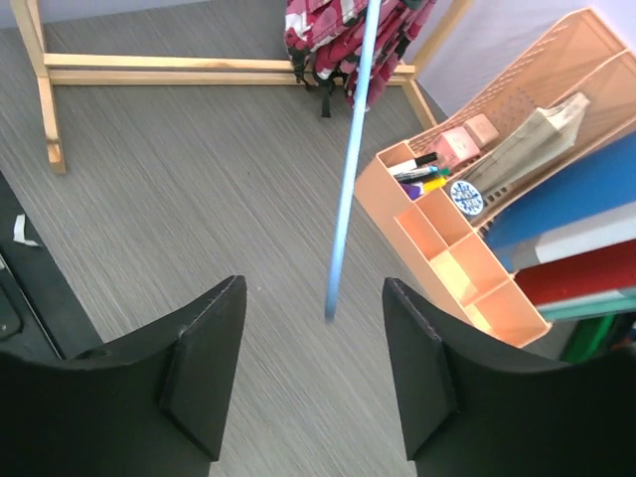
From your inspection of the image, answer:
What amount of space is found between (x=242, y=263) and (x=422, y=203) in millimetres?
274

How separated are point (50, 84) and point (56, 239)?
198 mm

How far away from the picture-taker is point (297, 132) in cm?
61.3

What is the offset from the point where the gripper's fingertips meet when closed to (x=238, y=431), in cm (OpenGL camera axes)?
(-8.3, -18.9, -26.5)

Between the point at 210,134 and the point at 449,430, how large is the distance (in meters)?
0.544

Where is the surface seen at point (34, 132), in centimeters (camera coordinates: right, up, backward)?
(-34.4, 12.7, -46.3)

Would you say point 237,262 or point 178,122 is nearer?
point 237,262

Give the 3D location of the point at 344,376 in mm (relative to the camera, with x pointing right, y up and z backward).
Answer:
(31, -171, -481)

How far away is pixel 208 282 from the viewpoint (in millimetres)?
467

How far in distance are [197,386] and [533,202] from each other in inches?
25.63

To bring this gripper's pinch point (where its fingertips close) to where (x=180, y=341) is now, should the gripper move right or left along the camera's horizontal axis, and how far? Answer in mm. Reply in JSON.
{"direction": "left", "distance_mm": 27}

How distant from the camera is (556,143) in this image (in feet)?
1.714

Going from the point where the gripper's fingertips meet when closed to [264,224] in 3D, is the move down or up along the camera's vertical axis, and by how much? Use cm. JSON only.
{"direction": "up", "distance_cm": 3.7}

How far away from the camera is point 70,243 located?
0.428 metres

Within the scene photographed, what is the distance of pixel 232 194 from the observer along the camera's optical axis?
52.7 cm

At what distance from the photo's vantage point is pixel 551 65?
23.68 inches

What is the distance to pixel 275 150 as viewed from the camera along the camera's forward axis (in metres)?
0.583

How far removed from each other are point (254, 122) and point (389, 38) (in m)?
0.228

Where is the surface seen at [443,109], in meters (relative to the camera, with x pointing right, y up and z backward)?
(0.249, 0.258, -0.778)

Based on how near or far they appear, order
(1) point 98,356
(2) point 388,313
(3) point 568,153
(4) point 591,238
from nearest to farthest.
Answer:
1. (1) point 98,356
2. (2) point 388,313
3. (4) point 591,238
4. (3) point 568,153

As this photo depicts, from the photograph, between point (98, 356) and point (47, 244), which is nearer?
point (98, 356)

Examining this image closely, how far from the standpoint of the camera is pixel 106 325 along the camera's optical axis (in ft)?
1.344

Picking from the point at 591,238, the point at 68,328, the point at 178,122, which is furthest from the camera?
the point at 178,122

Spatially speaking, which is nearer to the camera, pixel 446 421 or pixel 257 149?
pixel 446 421

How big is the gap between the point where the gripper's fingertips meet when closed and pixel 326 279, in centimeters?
37.9

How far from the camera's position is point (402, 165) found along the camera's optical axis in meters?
0.555

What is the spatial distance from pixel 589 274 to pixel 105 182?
2.015 ft
